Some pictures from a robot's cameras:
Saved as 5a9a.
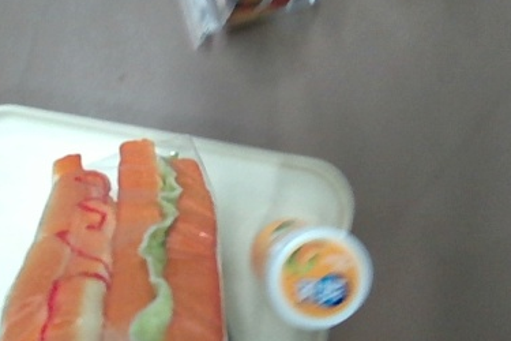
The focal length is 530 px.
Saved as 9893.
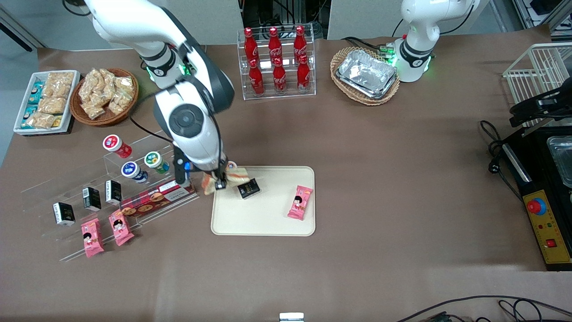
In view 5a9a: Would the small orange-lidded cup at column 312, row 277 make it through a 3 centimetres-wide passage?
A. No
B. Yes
A. No
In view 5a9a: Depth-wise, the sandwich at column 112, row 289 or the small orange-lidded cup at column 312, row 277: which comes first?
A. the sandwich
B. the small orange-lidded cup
A. the sandwich
